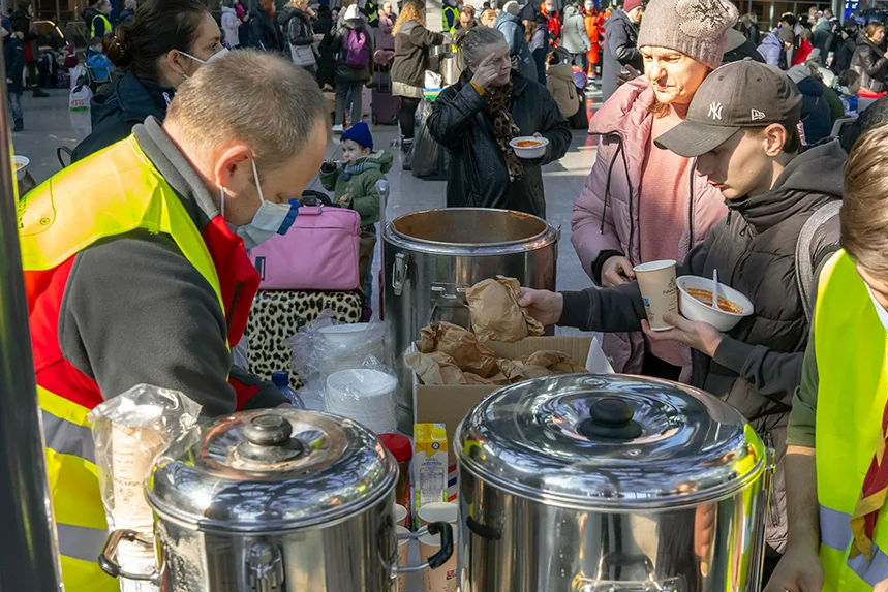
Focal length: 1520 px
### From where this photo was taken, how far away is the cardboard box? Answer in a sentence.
The z-distance from the camera to the cardboard box is 2.64 m.

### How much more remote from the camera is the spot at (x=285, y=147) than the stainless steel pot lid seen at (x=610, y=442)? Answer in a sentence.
The spot at (x=285, y=147) sits deeper in the scene than the stainless steel pot lid seen at (x=610, y=442), by 0.29 m.

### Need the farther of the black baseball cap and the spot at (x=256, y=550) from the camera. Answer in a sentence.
Out of the black baseball cap and the spot at (x=256, y=550), the one further from the camera is the black baseball cap.

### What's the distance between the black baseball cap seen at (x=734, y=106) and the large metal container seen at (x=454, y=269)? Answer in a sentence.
Taking depth into account, the black baseball cap seen at (x=734, y=106) and the large metal container seen at (x=454, y=269) are 0.76 m apart.

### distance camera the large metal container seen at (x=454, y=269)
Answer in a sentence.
The large metal container seen at (x=454, y=269) is at a depth of 3.12 m.

